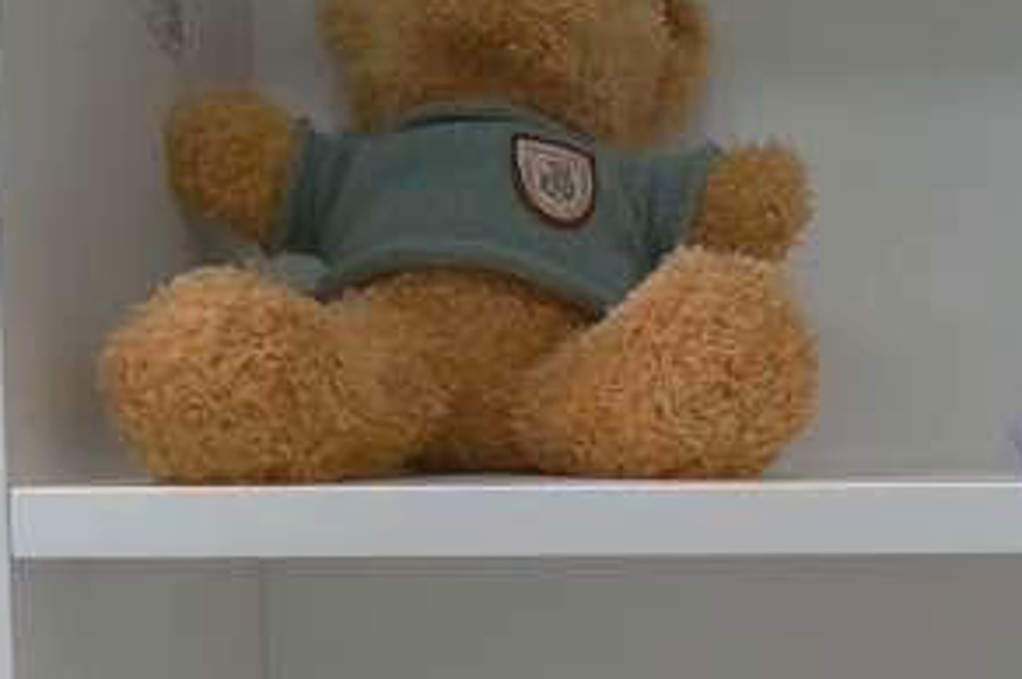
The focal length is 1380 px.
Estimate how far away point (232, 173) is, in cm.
47.5
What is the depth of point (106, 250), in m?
0.42
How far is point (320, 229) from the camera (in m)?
0.49
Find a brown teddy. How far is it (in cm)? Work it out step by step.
Pixel: (554, 295)
Endpoints: (182, 199), (805, 194)
Size in the image = √((805 - 182)² + (199 - 194)²) = 623 px
Actual size ≈ 21.9 cm
Depth = focal length · actual size / size in the image = 1380 · 21.9 / 623 = 48.5 cm
